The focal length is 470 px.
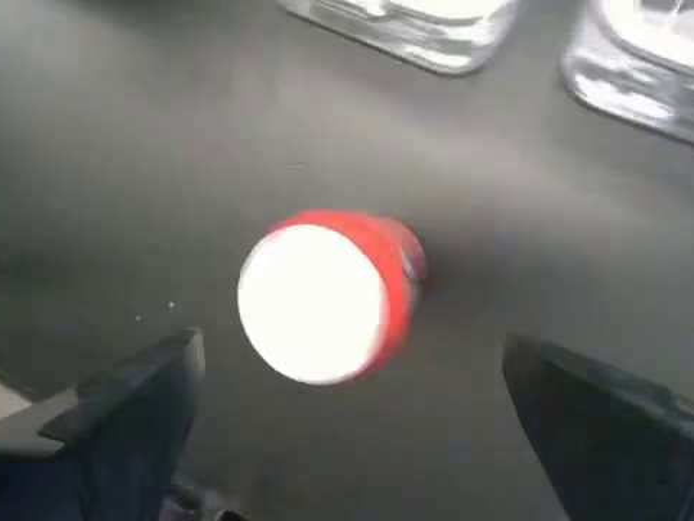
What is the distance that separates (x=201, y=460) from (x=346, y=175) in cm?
23.6

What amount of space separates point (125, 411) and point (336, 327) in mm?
110

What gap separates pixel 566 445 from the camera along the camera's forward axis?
87mm

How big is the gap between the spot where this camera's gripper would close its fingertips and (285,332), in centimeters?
7.3

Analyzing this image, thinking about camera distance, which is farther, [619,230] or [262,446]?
[262,446]

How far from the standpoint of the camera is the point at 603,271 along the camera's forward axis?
0.857ft

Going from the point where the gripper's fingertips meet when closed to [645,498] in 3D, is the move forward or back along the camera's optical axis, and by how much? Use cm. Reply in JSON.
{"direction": "back", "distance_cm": 3.9}

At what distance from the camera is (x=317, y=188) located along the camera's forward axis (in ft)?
0.970

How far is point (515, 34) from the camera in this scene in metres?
0.258

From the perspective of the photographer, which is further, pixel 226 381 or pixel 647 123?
pixel 226 381

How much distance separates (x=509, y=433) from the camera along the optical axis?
0.283m

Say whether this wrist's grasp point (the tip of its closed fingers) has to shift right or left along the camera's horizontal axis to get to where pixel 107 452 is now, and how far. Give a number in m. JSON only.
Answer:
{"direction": "left", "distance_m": 0.036}

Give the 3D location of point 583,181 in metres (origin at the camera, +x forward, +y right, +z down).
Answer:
(0.259, 0.125, -0.042)

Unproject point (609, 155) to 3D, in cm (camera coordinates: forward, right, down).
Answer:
(25.4, 13.7, -5.5)

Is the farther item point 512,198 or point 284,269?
point 512,198

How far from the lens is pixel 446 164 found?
0.275 meters

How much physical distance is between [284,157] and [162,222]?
0.340 feet

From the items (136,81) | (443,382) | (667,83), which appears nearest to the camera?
(667,83)

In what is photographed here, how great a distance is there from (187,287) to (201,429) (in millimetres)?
107

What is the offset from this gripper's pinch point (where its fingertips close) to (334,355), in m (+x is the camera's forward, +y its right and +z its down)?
(0.066, -0.007, 0.016)

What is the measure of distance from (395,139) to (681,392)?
0.677 feet

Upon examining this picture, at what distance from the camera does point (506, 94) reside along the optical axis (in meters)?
0.262

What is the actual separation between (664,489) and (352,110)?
9.96 inches

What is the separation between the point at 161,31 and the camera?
0.310 metres

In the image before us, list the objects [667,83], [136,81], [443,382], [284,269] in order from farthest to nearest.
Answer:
[136,81] > [443,382] > [667,83] > [284,269]

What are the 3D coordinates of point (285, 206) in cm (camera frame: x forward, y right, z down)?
(30.2, -4.1, -3.5)

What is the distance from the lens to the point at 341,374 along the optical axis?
0.176 metres
